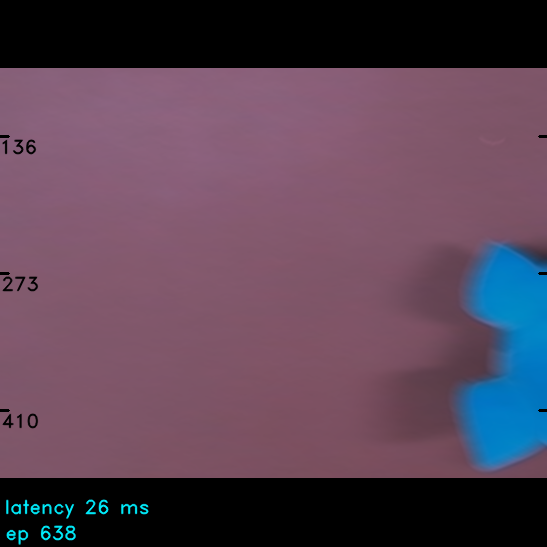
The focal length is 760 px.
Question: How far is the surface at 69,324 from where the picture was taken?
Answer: The camera is 592 mm from the surface at 69,324.

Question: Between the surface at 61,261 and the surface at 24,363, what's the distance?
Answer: It's about 84 mm.

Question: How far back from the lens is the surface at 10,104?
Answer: Depth: 575 mm.

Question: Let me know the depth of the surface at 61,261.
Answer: 586 mm.

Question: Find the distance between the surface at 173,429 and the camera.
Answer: I'd say 590 mm.

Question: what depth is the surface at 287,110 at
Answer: Close to 537 mm.

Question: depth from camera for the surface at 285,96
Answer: Somewhere near 536 mm.

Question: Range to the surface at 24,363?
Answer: About 603 mm.

